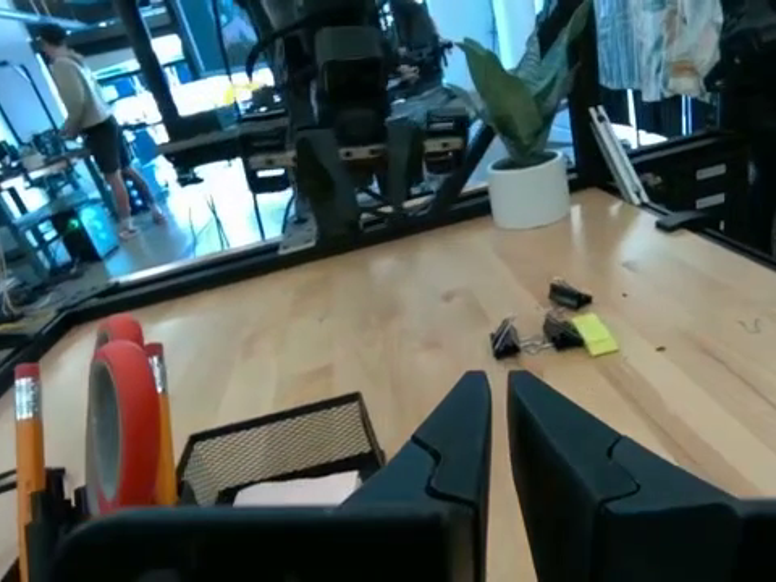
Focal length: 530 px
The Euclidean distance from the gripper fingertips to the yellow tag is 12 in.
